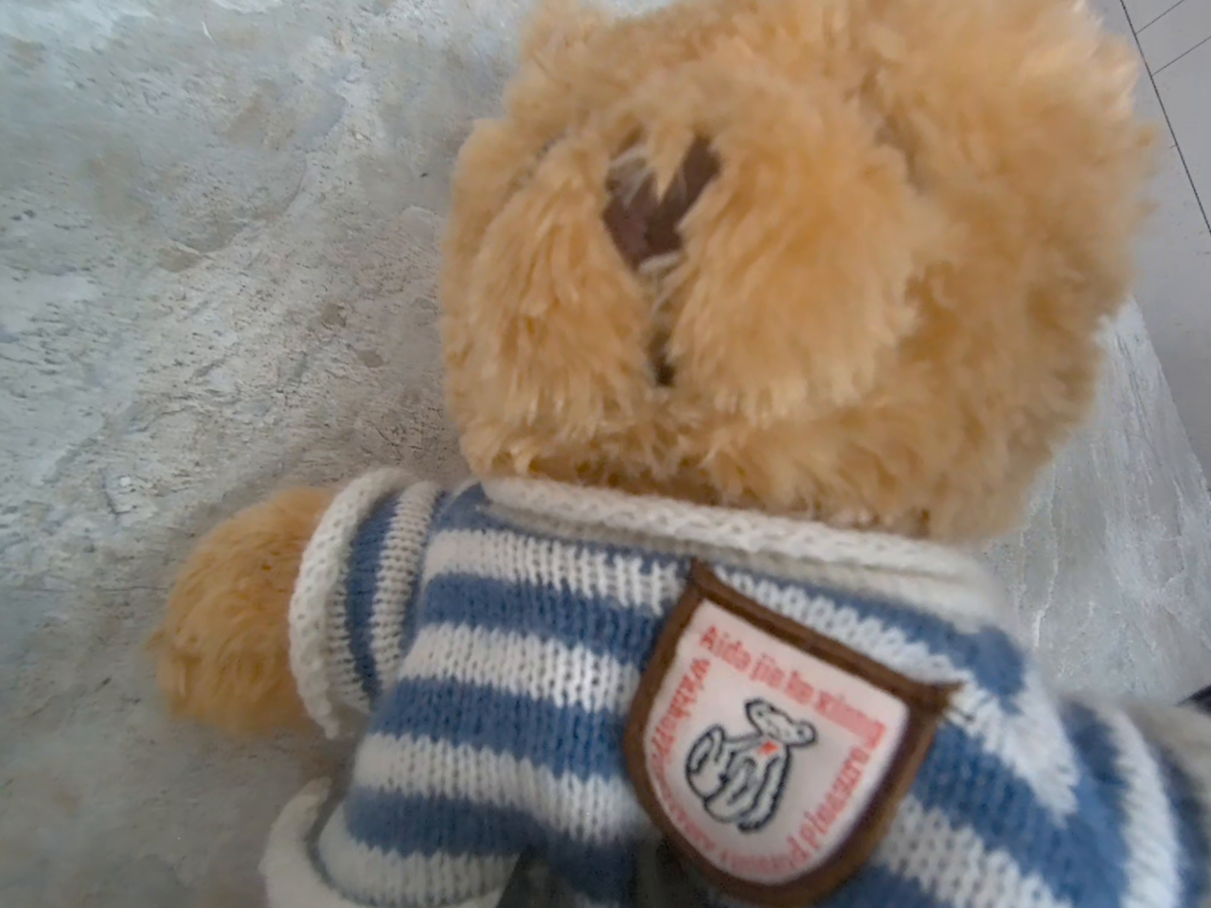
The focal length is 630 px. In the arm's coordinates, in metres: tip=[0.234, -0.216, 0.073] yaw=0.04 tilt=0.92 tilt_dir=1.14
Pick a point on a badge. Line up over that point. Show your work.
Badge: pixel (779, 737)
Going straight down, the gripper lands at: (588, 879)
Error right in the picture ≈ 0.008 m
Error up in the picture ≈ 0.019 m
Picture right, in the arm's axes = (cos(yaw), sin(yaw)) = (cos(0.04), sin(0.04)) = (0.999, 0.040)
Picture up, in the arm's axes = (-sin(yaw), cos(yaw)) = (-0.040, 0.999)
Move = error right · picture right + error up · picture up = 0.008 · (0.999, 0.040) + 0.019 · (-0.040, 0.999) = (0.007, 0.019) m
Goal = tip + move = (0.234, -0.216) + (0.007, 0.019) = (0.241, -0.197) m
Length of the move = √(0.007² + 0.019²) = 0.02025 m
Lined up already (within 0.02 m)? 0.02025 ≥ 0.02, so no
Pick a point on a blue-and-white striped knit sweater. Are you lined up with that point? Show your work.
Blue-and-white striped knit sweater: pixel (1076, 894)
Going straight down, the gripper lands at: (588, 879)
Error right in the picture ≈ 0.029 m
Error up in the picture ≈ 0.004 m
Picture right, in the arm's axes = (cos(yaw), sin(yaw)) = (cos(0.04), sin(0.04)) = (0.999, 0.040)
Picture up, in the arm's axes = (-sin(yaw), cos(yaw)) = (-0.040, 0.999)
Move = error right · picture right + error up · picture up = 0.029 · (0.999, 0.040) + 0.004 · (-0.040, 0.999) = (0.029, 0.005) m
Goal = tip + move = (0.234, -0.216) + (0.029, 0.005) = (0.263, -0.211) m
Length of the move = √(0.029² + 0.005²) = 0.029 m
Lined up (within 0.02 m)? 0.029 ≥ 0.02, so no
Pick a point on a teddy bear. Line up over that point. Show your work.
Teddy bear: pixel (798, 192)
Going straight down, the gripper lands at: (588, 879)
Error right in the picture ≈ 0.001 m
Error up in the picture ≈ 0.080 m
Picture right, in the arm's axes = (cos(yaw), sin(yaw)) = (cos(0.04), sin(0.04)) = (0.999, 0.040)
Picture up, in the arm's axes = (-sin(yaw), cos(yaw)) = (-0.040, 0.999)
Move = error right · picture right + error up · picture up = 0.001 · (0.999, 0.040) + 0.080 · (-0.040, 0.999) = (-0.002, 0.080) m
Goal = tip + move = (0.234, -0.216) + (-0.002, 0.080) = (0.232, -0.136) m
Length of the move = √((-0.002)² + 0.080²) = 0.080 m
Lined up already (within 0.02 m)? 0.080 ≥ 0.02, so no
